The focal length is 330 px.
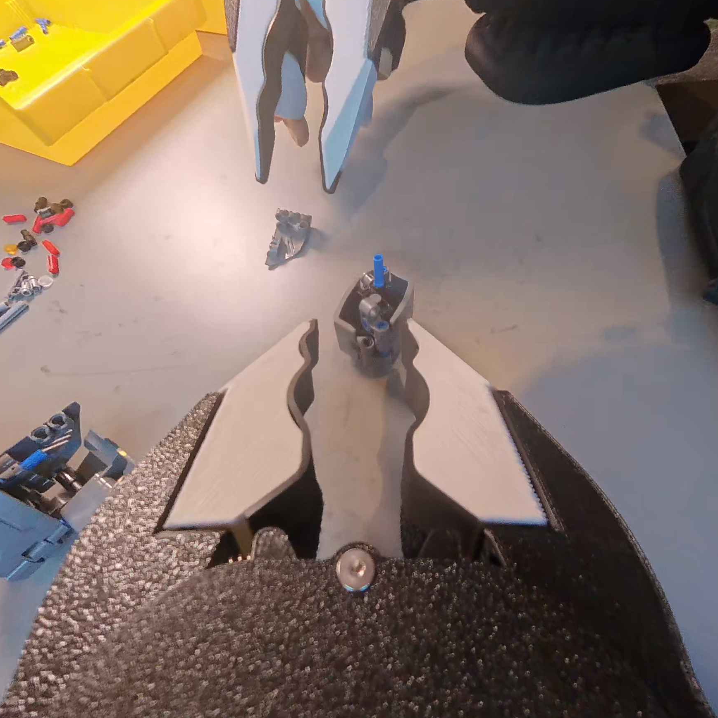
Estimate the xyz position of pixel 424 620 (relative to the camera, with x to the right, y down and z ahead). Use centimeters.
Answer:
(0.9, 3.7, 4.7)

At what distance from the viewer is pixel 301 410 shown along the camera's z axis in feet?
0.36

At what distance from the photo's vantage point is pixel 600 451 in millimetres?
155

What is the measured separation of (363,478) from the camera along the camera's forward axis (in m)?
0.16

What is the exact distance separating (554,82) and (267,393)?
32.4 cm

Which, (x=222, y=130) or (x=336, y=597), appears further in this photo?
(x=222, y=130)

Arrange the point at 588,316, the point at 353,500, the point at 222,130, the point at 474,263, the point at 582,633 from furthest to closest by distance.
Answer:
the point at 222,130, the point at 474,263, the point at 588,316, the point at 353,500, the point at 582,633

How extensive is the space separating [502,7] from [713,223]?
23.2 cm

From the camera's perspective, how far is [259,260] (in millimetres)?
227

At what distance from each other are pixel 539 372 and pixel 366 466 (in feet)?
0.34

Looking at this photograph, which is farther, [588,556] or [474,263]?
[474,263]

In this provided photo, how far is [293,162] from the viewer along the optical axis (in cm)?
26.6

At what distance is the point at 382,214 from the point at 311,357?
0.530 ft

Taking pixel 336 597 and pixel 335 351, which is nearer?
pixel 336 597

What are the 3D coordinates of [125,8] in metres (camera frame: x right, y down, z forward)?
(-0.240, -0.361, 0.347)

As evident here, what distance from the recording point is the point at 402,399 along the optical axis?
176 mm

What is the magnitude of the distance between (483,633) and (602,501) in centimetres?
3.9

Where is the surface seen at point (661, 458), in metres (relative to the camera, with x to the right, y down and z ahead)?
(0.139, 0.046, 0.150)

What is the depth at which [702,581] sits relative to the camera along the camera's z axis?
0.13 meters

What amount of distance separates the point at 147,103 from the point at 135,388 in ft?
0.99

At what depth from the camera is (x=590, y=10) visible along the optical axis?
249 mm

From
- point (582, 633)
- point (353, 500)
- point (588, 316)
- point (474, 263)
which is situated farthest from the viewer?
point (474, 263)

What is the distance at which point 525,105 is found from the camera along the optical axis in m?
0.26
